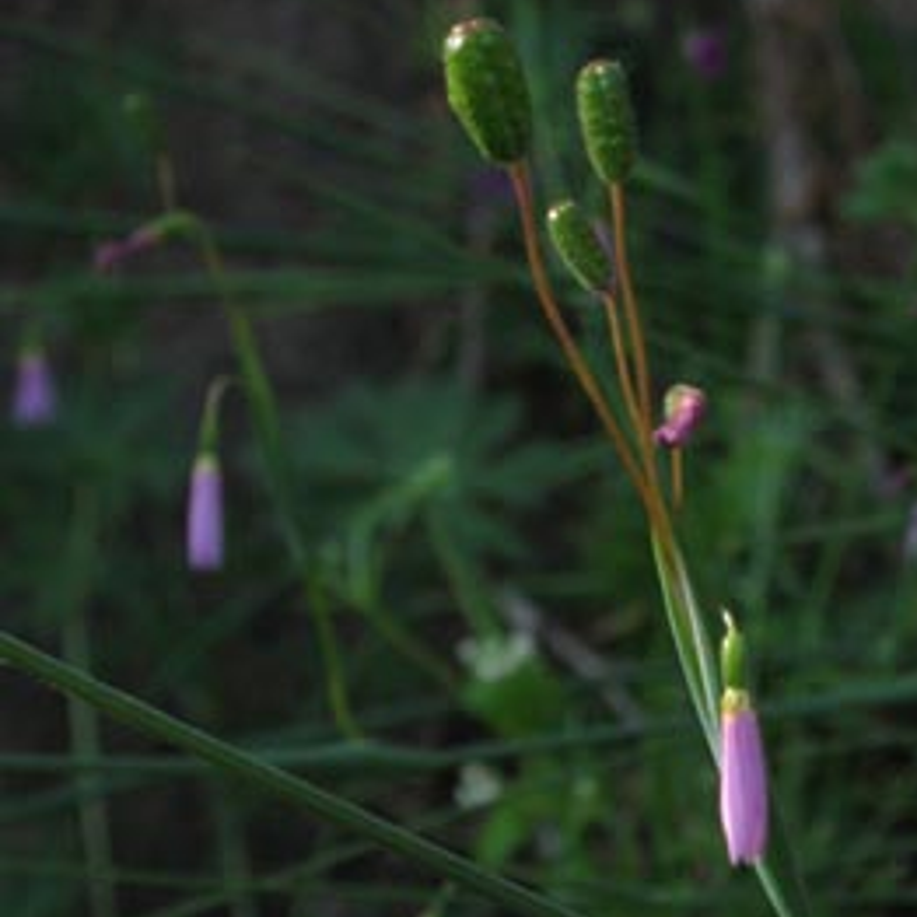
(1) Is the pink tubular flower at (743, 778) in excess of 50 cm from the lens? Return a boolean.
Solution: False
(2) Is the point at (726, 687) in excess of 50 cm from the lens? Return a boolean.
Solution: False
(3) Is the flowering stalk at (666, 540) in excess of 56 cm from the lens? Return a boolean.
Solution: False
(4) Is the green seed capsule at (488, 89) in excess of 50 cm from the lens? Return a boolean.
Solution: False
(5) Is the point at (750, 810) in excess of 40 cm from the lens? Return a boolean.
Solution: False
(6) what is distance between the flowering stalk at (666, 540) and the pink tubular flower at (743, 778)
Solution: Approximately 1.9 cm.
